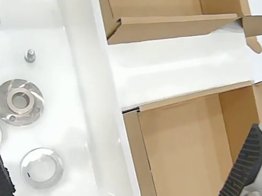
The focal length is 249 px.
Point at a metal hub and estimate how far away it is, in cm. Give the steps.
Pixel: (18, 102)
Edges: (18, 79), (18, 126)
Span in the image = 126 - 79 = 47 px
Physical span ~ 5.7 cm
Depth = focal length * physical span / span in the image = 249 * 5.7 / 47 = 30.2 cm
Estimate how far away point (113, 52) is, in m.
0.362
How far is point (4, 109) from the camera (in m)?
0.299
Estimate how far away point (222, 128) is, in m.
0.446
